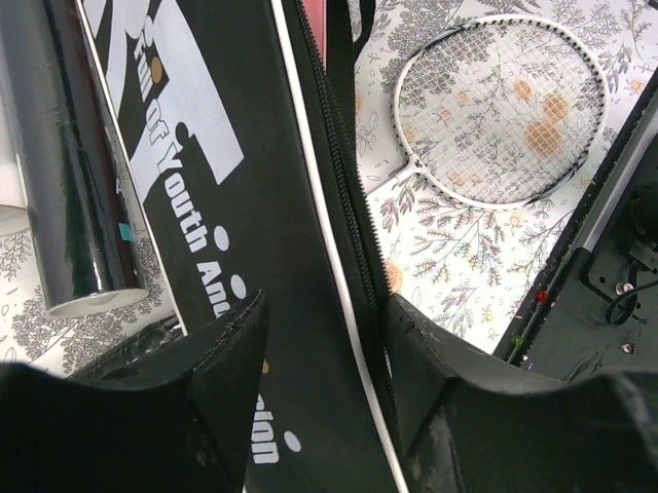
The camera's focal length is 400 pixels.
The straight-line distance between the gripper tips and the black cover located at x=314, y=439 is 0.065 metres.
